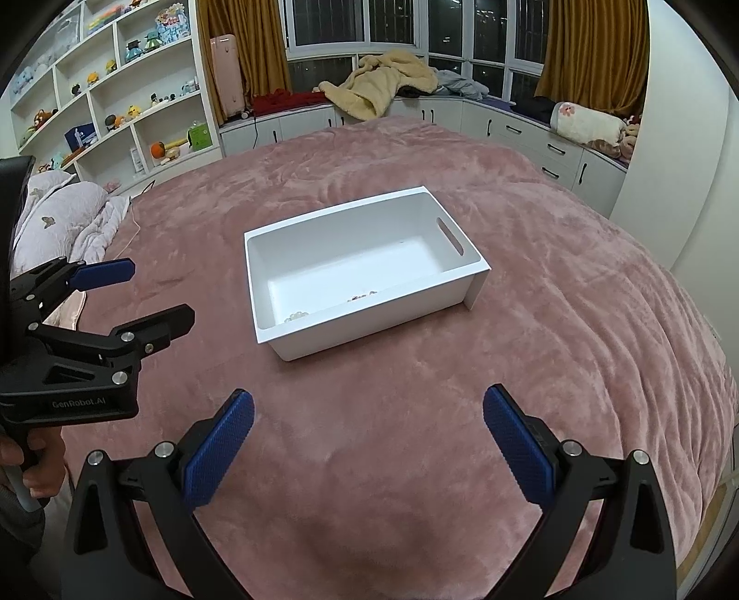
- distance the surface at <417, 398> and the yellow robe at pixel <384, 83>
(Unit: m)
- About 2.000m, straight-line.
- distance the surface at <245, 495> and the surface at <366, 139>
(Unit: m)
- About 1.083m, straight-line.
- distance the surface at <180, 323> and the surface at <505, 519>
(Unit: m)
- About 0.335m, straight-line.
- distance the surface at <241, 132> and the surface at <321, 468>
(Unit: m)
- About 1.679m, straight-line.
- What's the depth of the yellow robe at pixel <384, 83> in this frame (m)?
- 1.487m.
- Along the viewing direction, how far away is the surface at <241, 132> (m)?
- Depth: 1.269m.
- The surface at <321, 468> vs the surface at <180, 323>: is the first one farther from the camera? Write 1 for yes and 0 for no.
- 1
